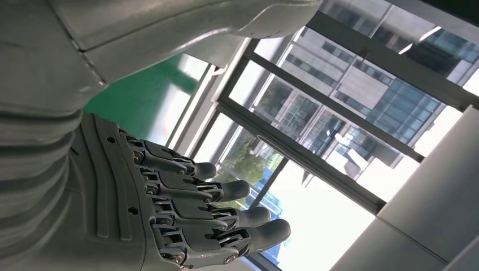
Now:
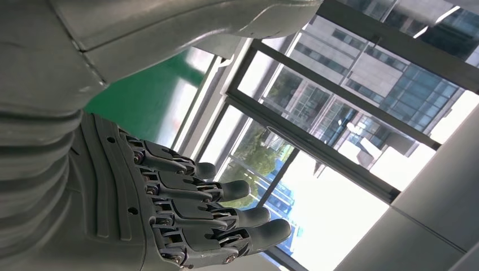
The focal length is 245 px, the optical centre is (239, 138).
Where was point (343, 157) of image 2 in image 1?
[331, 167]
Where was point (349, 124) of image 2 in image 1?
[337, 135]
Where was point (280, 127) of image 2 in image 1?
[269, 136]
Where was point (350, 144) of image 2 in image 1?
[338, 155]
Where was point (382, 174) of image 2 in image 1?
[368, 185]
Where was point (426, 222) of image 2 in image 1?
[410, 232]
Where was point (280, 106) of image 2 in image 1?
[270, 115]
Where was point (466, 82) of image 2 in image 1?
[447, 98]
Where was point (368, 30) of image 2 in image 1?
[357, 45]
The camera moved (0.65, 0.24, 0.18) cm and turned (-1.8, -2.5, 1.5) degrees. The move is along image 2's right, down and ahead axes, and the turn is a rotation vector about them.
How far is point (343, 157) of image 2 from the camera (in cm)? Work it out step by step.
Match in image 1: (331, 167)
Lens distortion: small
Without the rotation = (331, 167) rotated by (1.8, 2.5, -1.5) degrees = (344, 157)
Parallax in x = 344 - 343 = 1 px, too small to triangulate
Depth by eye ≈ 235.5 cm
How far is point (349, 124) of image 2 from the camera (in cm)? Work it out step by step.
Match in image 1: (337, 135)
Lens distortion: small
Without the rotation = (337, 135) rotated by (1.8, 2.5, -1.5) degrees = (350, 124)
Parallax in x = 350 - 349 = 1 px, too small to triangulate
Depth by eye ≈ 233.1 cm
